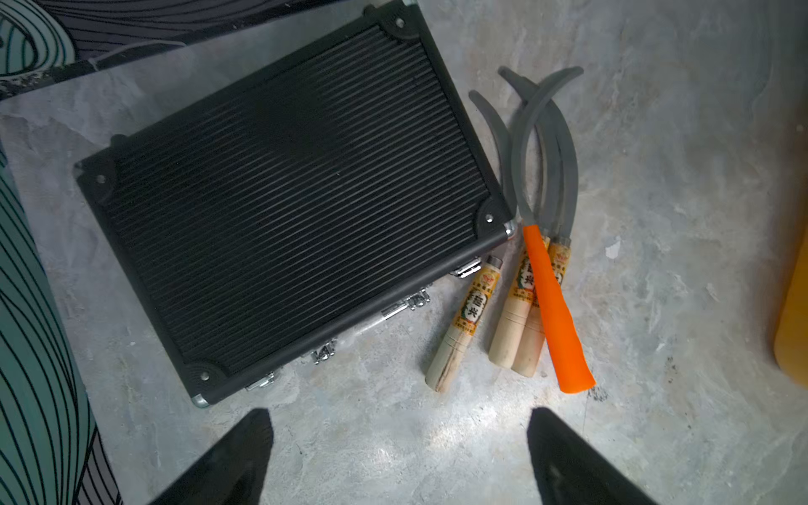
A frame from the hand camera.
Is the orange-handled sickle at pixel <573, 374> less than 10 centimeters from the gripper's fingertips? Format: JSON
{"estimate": false}
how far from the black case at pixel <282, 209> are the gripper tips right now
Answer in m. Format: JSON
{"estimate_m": 0.180}
